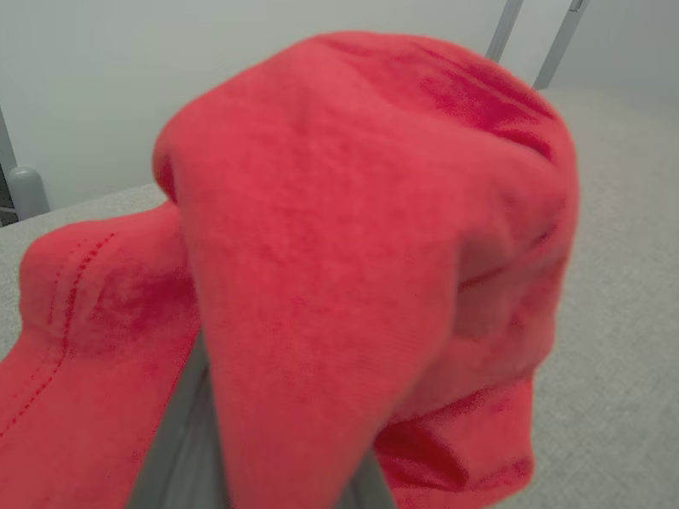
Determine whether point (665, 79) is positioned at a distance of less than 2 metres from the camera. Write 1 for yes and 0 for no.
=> 1
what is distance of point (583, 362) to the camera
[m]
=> Depth: 0.227 metres.
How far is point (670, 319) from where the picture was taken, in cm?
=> About 26.6 centimetres.
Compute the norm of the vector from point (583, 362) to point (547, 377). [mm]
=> That's roughly 25 millimetres.
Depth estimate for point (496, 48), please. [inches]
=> Estimated at 38.9 inches.
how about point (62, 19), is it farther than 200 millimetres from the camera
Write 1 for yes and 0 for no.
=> 1
